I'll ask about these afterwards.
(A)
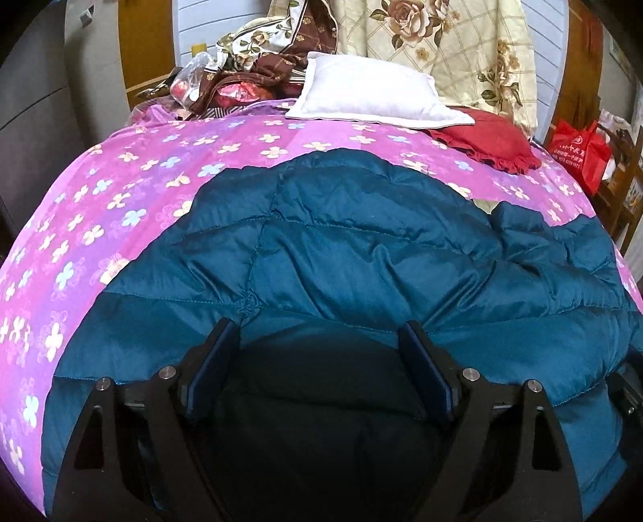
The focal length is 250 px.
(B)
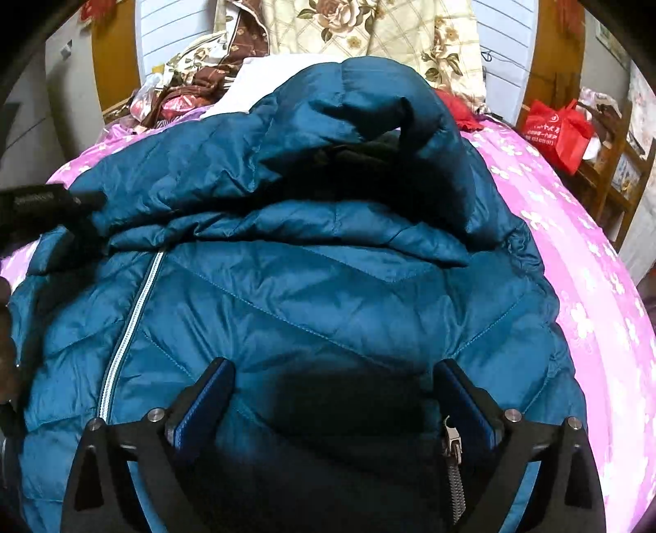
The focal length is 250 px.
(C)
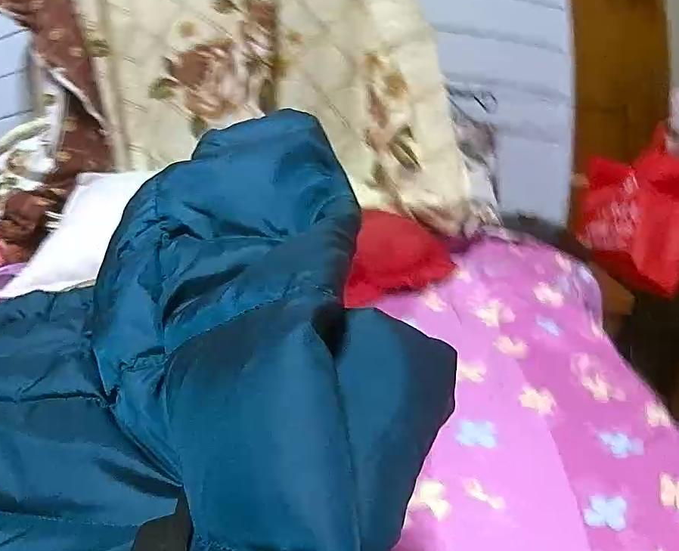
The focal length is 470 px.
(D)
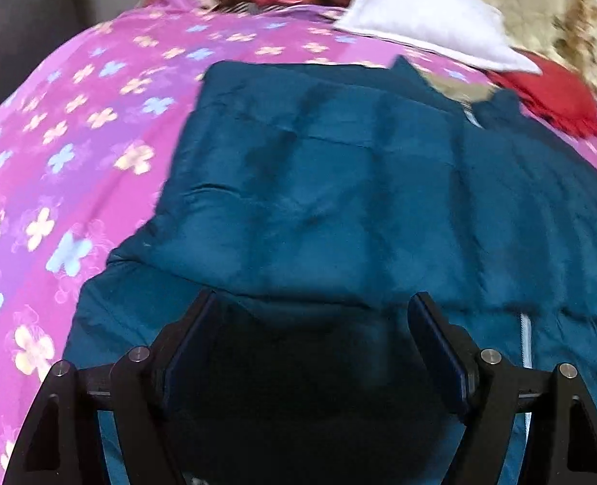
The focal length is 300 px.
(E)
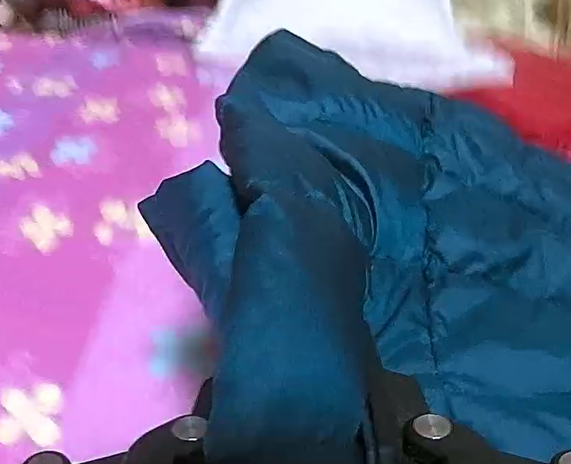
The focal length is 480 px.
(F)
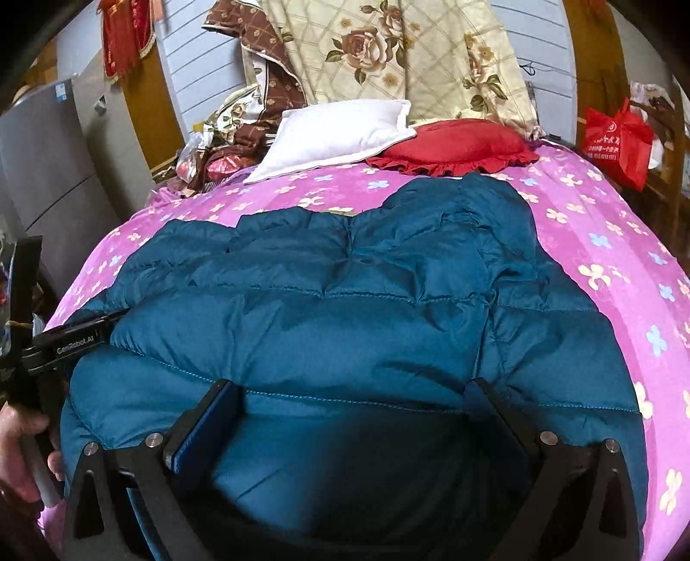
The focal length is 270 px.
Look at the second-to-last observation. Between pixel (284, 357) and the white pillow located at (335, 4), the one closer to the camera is pixel (284, 357).
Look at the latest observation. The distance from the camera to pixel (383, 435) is 9.7 centimetres.
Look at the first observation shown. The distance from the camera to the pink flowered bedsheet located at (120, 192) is 29.1 centimetres.
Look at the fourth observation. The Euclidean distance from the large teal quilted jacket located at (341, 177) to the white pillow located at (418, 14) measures 54.2 centimetres.
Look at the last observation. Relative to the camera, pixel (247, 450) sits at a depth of 9.0 centimetres.
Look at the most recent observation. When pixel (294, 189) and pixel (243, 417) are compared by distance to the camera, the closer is pixel (243, 417).
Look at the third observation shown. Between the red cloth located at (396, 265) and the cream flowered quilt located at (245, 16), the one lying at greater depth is the cream flowered quilt.
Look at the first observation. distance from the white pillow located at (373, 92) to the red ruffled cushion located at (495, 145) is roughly 31.1 centimetres
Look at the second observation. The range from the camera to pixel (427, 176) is 11.9 centimetres.
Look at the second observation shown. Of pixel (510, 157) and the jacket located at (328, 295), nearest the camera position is the jacket located at (328, 295).
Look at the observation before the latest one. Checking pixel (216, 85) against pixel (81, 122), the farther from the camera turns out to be pixel (216, 85).
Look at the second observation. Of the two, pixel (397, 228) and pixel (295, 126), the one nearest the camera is pixel (295, 126).
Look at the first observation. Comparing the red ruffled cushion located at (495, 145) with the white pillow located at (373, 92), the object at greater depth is the white pillow.
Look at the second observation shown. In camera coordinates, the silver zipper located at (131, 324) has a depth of 11.3 centimetres.
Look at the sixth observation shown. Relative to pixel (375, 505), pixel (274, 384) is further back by 4.2 centimetres.
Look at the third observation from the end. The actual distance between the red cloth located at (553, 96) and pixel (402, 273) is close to 58.4 centimetres.
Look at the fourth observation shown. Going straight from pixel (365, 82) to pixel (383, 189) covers 16.1 centimetres.
